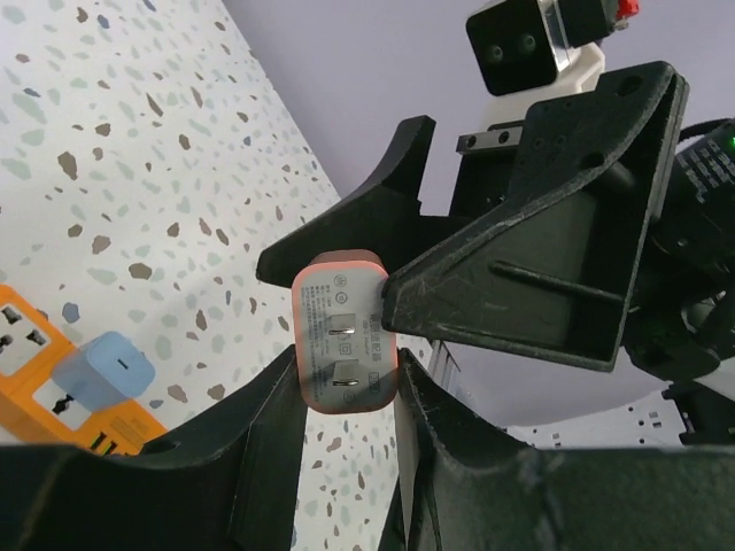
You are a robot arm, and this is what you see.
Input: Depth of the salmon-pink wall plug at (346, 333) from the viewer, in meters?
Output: Roughly 0.121 meters
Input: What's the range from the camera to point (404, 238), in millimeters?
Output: Roughly 226 millimeters
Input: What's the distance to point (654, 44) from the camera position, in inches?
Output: Roughly 22.4 inches
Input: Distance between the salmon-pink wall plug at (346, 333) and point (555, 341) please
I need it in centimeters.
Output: Roughly 7.3 centimeters
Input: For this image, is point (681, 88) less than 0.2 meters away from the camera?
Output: Yes
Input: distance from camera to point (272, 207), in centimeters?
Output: Roughly 58.3 centimeters
